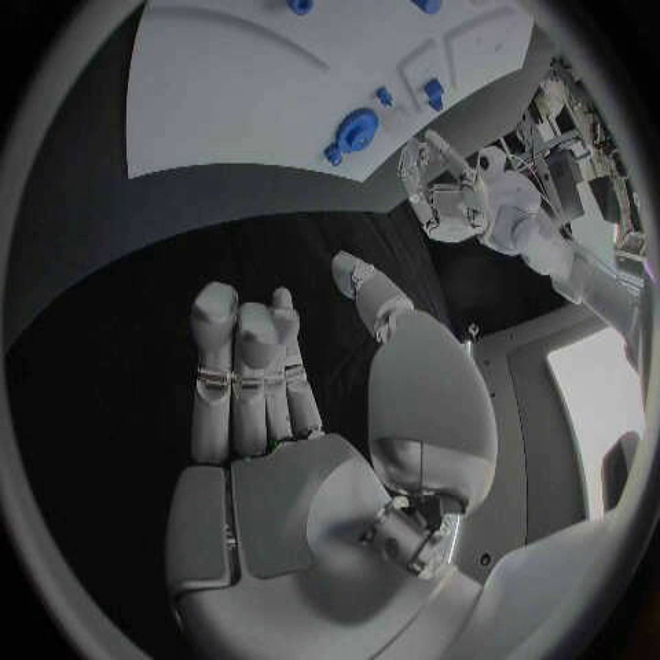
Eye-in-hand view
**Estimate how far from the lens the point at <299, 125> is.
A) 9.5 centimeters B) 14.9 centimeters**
B

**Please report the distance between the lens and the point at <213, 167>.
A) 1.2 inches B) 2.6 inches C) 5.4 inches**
C

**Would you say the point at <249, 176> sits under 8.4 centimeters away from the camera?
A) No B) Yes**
A

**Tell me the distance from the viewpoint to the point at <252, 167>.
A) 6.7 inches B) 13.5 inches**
A

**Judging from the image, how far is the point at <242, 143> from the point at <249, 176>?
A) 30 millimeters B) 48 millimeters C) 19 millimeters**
B

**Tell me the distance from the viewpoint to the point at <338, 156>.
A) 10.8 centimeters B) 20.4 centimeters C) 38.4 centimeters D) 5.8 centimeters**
B

